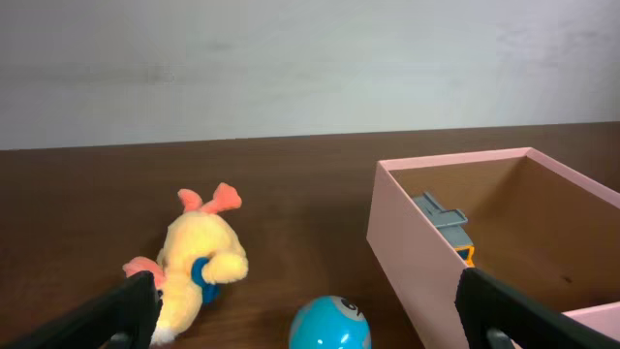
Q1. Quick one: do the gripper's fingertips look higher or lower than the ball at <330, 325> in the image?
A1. In the image, the gripper's fingertips appear higher than the ball at <330, 325>.

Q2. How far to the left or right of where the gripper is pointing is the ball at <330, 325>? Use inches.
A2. 0.5 in to the right.

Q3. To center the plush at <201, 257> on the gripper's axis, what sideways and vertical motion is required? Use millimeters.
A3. The gripper should go 94 mm to the left and 109 mm down.

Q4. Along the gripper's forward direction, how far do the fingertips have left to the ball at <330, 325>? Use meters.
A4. 0.072 m along the approach axis.

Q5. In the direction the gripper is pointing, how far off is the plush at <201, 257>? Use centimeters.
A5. Around 13.9 cm to go.

